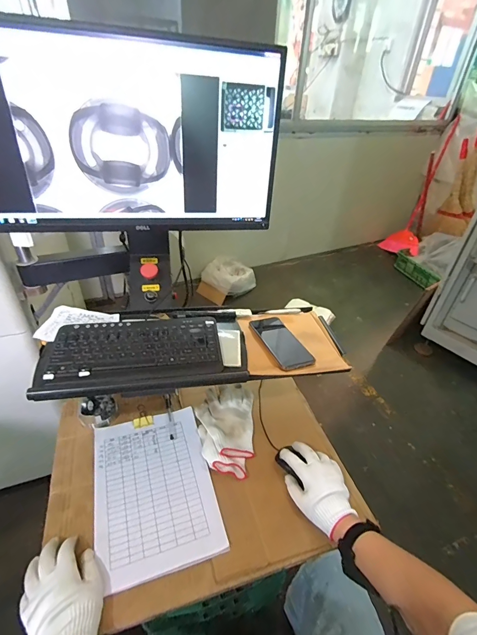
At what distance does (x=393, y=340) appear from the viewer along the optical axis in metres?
1.84

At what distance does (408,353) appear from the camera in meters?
1.79

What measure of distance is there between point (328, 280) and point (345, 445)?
141.1cm

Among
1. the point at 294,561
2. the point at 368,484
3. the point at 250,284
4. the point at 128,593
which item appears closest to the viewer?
the point at 128,593

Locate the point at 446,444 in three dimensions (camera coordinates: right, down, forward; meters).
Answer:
(0.891, 0.544, 1.391)

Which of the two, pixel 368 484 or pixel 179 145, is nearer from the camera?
pixel 179 145

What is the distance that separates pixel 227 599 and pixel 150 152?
903 millimetres

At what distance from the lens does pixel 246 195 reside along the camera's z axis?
0.69 meters

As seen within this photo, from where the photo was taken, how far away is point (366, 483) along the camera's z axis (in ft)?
4.30

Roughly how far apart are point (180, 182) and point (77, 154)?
187mm

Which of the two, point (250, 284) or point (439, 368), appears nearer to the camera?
point (439, 368)

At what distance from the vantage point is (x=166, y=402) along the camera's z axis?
77.5 centimetres

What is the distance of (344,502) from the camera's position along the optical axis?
571 millimetres

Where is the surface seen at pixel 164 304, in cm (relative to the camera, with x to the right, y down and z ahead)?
(-17.7, -3.0, 78.3)

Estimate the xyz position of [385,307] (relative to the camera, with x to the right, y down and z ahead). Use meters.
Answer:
(1.036, -0.073, 2.294)

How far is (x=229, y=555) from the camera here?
0.54 meters

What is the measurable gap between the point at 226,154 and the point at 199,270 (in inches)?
70.66

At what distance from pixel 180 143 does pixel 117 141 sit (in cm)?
11.3

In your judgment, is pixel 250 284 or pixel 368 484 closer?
pixel 368 484

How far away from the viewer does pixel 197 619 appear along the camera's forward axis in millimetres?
630

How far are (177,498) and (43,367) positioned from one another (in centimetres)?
34.1

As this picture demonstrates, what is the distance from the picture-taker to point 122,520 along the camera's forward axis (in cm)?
57.0

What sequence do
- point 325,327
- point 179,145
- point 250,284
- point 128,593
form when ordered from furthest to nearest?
1. point 250,284
2. point 325,327
3. point 179,145
4. point 128,593
